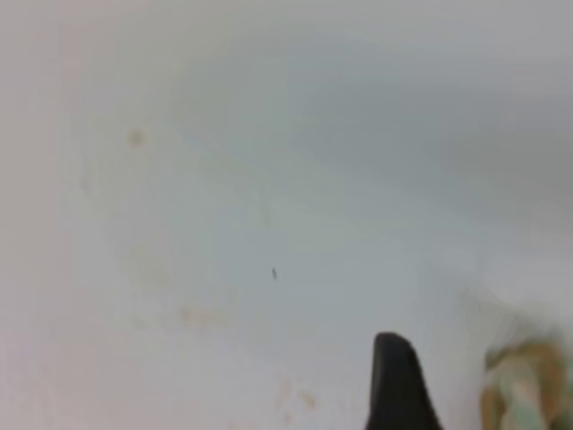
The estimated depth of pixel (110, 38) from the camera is 14.6 in.
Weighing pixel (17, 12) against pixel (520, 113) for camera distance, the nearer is pixel (520, 113).
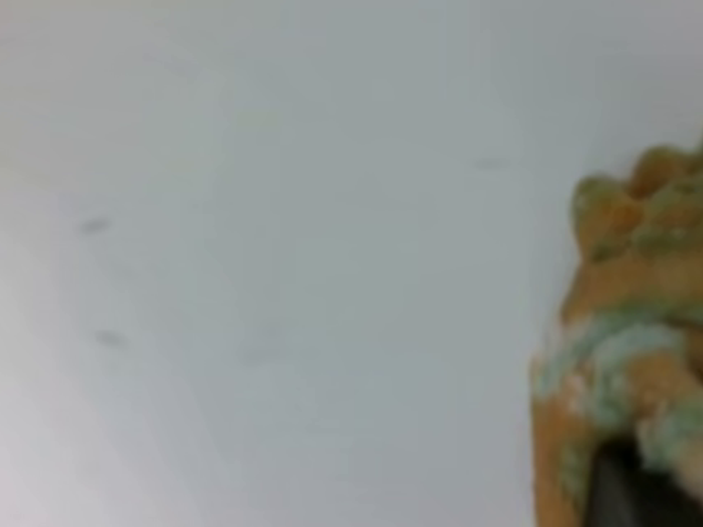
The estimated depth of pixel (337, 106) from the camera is 6.2 in.
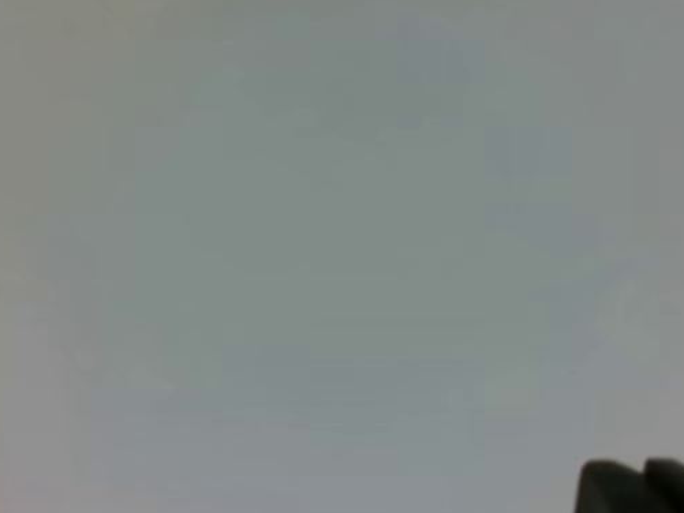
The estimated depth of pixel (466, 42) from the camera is 16.5 in.
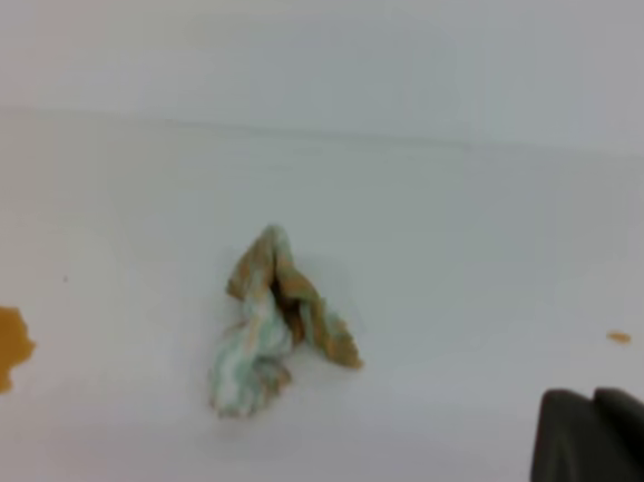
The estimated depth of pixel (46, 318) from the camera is 15.0 in.
